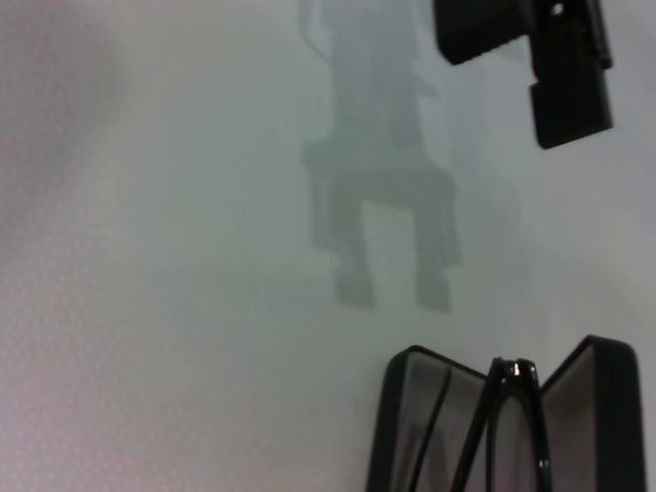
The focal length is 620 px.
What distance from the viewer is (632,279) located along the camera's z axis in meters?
0.36

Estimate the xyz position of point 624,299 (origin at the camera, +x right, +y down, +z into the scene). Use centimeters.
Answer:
(16.2, 2.9, 35.0)

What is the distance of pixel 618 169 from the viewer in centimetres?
39.9

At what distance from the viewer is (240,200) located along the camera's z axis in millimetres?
241

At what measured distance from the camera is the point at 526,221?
1.081 ft

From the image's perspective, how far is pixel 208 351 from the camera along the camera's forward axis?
0.700ft

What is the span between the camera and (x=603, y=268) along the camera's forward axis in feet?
1.15

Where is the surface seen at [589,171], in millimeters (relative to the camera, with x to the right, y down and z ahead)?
(155, -46, 380)

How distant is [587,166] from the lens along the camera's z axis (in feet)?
1.25

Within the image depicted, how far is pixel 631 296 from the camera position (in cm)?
35.5

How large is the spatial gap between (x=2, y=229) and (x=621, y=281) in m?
0.31

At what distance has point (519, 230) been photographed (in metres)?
0.32

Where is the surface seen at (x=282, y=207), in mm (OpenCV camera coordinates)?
(-21, -16, 250)
